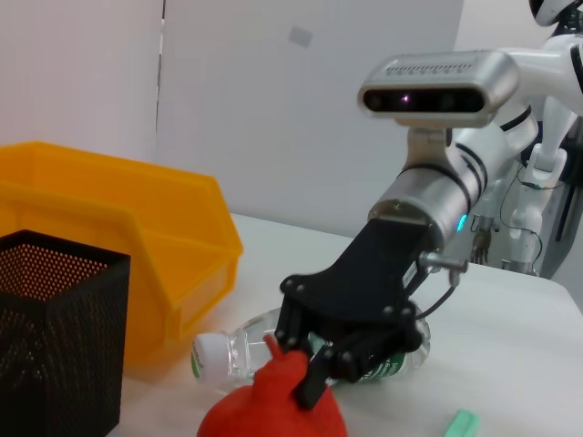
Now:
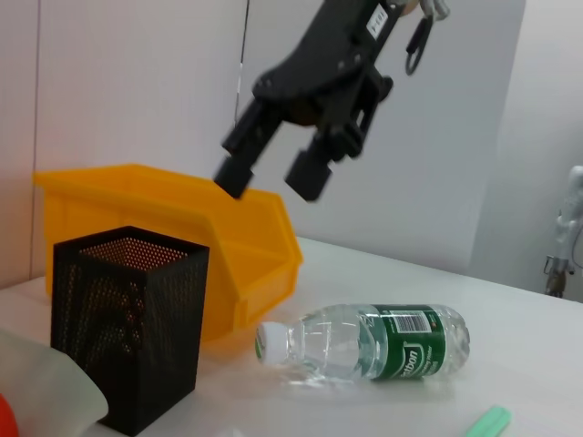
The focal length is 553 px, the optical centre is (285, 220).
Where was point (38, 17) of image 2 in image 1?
out of view
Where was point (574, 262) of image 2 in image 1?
[501, 220]
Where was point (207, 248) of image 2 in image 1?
[128, 257]
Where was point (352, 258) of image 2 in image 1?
[294, 236]
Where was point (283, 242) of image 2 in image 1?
[220, 231]
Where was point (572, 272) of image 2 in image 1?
[497, 230]
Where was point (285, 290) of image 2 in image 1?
[224, 286]
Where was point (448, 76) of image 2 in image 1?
[391, 37]
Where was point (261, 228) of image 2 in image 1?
[194, 215]
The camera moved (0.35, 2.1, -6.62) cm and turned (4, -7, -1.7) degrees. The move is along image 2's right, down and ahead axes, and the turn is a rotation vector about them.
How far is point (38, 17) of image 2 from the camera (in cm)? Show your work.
Same point in image 1: out of view, so can't triangulate
Estimated depth ~ 51.6 cm
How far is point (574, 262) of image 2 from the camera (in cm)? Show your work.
Same point in image 1: (501, 220)
Lens distortion: small
Corrected for the turn = (501, 220) rotated by (-4, 7, 1.7) degrees = (583, 268)
Disparity in x = 583 - 574 = 9 px, too small to triangulate
Estimated depth ~ 226.0 cm
